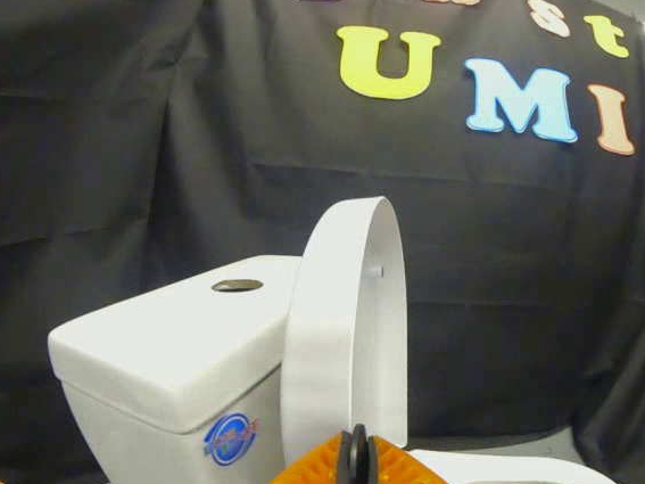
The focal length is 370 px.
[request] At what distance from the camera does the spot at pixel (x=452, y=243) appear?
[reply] Roughly 101.6 cm.
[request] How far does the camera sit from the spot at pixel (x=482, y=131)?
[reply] Roughly 100.1 cm.
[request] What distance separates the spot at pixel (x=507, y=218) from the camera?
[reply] Roughly 99.3 cm.
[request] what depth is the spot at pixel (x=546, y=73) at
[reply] Roughly 96.1 cm.
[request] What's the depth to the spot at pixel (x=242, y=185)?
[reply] Roughly 106.5 cm.
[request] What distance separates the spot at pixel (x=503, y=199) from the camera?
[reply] Roughly 99.3 cm.
